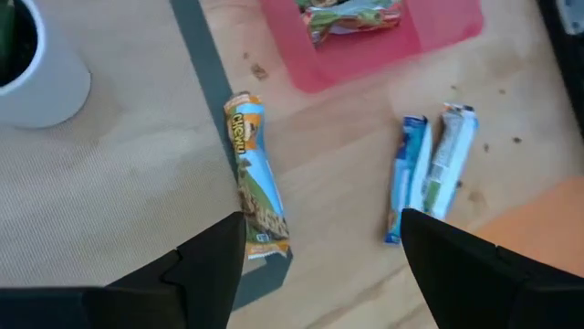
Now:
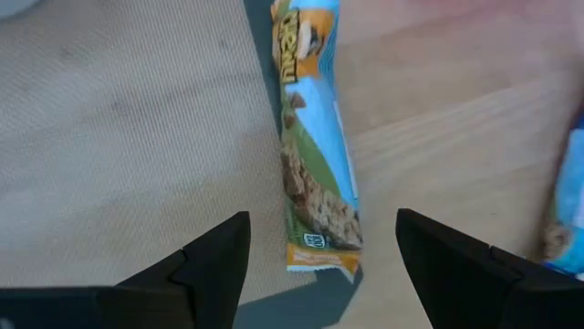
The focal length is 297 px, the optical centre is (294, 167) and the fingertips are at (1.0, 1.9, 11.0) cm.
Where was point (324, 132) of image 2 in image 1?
[262, 178]
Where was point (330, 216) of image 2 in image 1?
[270, 222]
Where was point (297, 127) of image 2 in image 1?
[247, 176]
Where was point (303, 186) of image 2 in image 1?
[253, 208]
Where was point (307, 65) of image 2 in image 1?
[250, 143]
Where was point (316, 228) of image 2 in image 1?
[263, 230]
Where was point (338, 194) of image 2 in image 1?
[273, 210]
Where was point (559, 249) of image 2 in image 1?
[392, 224]
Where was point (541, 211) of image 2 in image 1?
[385, 205]
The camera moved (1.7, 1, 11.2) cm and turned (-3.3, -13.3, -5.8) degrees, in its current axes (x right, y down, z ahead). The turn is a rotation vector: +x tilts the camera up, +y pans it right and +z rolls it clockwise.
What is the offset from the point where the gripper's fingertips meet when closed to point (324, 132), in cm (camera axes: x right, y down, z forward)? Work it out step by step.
Same point in image 1: (262, 178)
Lens distortion: small
Corrected for the turn = (262, 178) rotated by (3.3, 13.3, 5.8) degrees = (331, 161)
Parallax in y = 161 − 132 = 29 px
Pixels from centre = 161 − 167 = -6 px
Depth = (focal length × move down − pixels from centre × move ahead) ÷ parallax = (297 × 1 − (-6) × 11.2) ÷ 29 = (297 − (-67.2)) ÷ 29 = 364.2 ÷ 29 = 12.6 cm
Right of the camera = (x − centre x) × depth ÷ focal length = (324 − 294) × 12.6 ÷ 297 = 1.3 cm
Down from the camera = (y − centre y) × depth ÷ focal length = (132 − 167) × 12.6 ÷ 297 = -1.5 cm
From the fingertips = (right, down, depth) − fingertips = (1.3, -1.5, 12.6) − (1.0, 1.9, 11.0) = (0.3, -3.4, 1.6) cm
Would the fingertips close on that exact spot? no
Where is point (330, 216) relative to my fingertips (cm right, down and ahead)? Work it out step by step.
Same point in image 1: (270, 222)
Lens distortion: small
Corrected for the turn = (270, 222) rotated by (3.3, 13.3, 5.8) degrees = (335, 206)
Parallax in y = 206 − 216 = -10 px
Pixels from centre = 206 − 167 = 39 px
Depth = (focal length × move down − pixels from centre × move ahead) ÷ parallax = (297 × 1 − 39 × 11.2) ÷ (-10) = (297 − 436.8) ÷ (-10) = -139.8 ÷ (-10) = 14.0 cm
Right of the camera = (x − centre x) × depth ÷ focal length = (330 − 294) × 14.0 ÷ 297 = 1.7 cm
Down from the camera = (y − centre y) × depth ÷ focal length = (216 − 167) × 14.0 ÷ 297 = 2.3 cm
From the fingertips = (right, down, depth) − fingertips = (1.7, 2.3, 14.0) − (1.0, 1.9, 11.0) = (0.7, 0.4, 3.0) cm
Would the fingertips close on that exact spot? no
